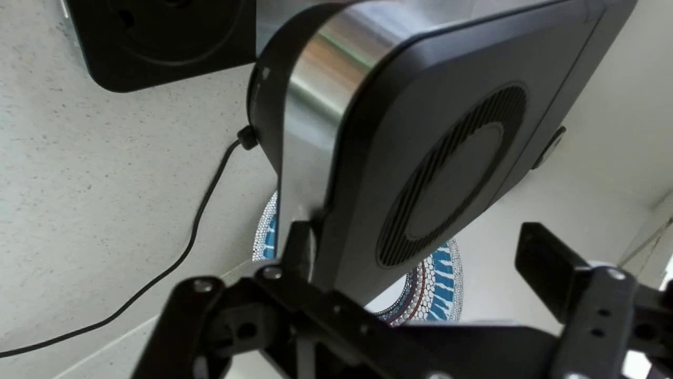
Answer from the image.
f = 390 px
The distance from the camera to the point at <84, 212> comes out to 46.1 cm.
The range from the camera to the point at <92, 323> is 58.1 cm.
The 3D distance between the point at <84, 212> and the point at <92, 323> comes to 22.1 cm.
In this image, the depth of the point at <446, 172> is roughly 18.7 cm.
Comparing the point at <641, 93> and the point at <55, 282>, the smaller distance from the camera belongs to the point at <55, 282>.
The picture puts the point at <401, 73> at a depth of 11.6 cm.
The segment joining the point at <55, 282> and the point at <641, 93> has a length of 128.9 cm.
